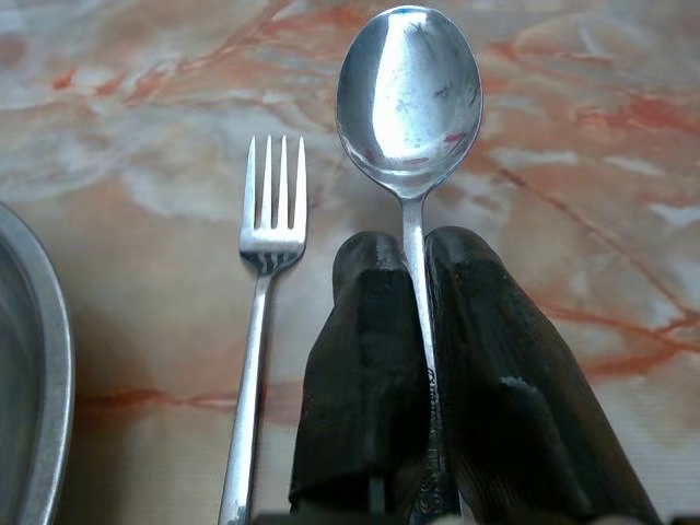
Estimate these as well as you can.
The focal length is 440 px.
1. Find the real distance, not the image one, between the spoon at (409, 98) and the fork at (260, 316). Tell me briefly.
The 3D distance between the spoon at (409, 98) and the fork at (260, 316) comes to 3.0 inches.
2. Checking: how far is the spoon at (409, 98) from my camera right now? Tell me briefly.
From the viewpoint of this photo, the spoon at (409, 98) is 4.9 inches away.
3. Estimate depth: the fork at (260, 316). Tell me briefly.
The camera sees the fork at (260, 316) at a depth of 4.9 inches.
